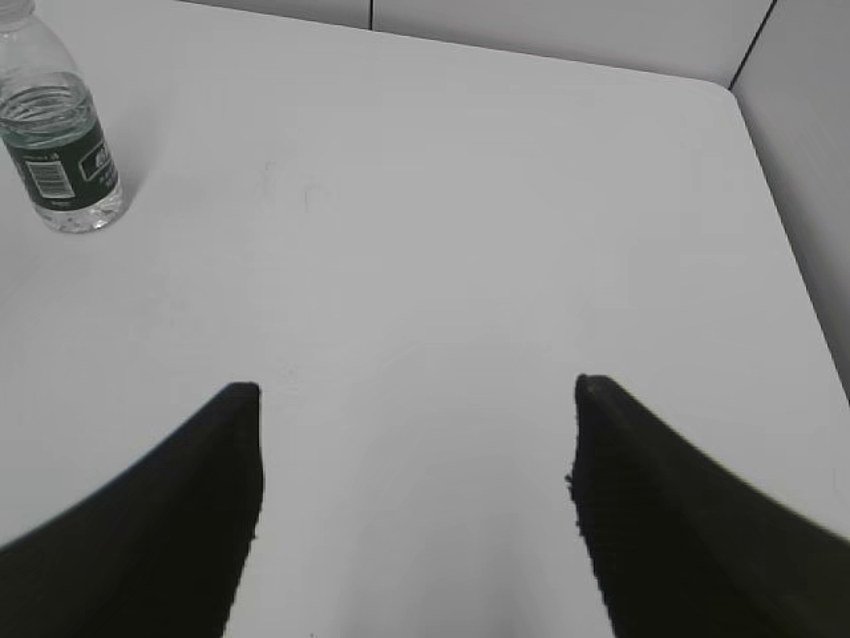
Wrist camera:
[request] Estimate how far the bottle sits to the left or right of the gripper tips.
(A) right by 218 mm
(B) left by 218 mm
[reply] B
[request] how far ahead of the gripper tips is the bottle along its axis
(A) 846 mm
(B) 511 mm
(C) 308 mm
(D) 186 mm
[reply] C
